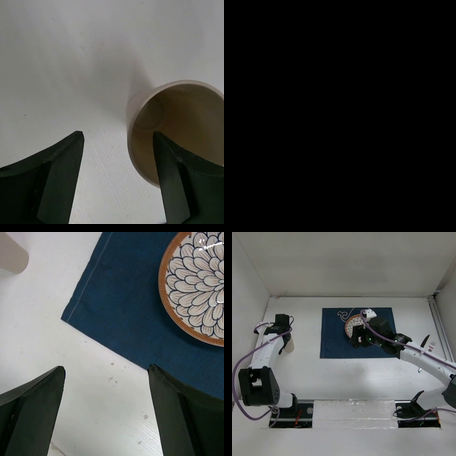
Who is nearer to the camera, the beige cup @ [189, 116] or the spot at pixel [223, 49]? Answer in a sentence.
The beige cup @ [189, 116] and the spot at pixel [223, 49] differ in depth, and the closer of them is the beige cup @ [189, 116].
Taking the spot at pixel [205, 104] as the closer one, how much farther is the spot at pixel [112, 198]? I need it in inches. A rough figure will do. Answer in a sentence.
Seen from the camera, the spot at pixel [112, 198] lies further off than the spot at pixel [205, 104] by about 5in.
Say whether the spot at pixel [12, 150] is located less than 20in from the camera that shot this. True or false?
True.
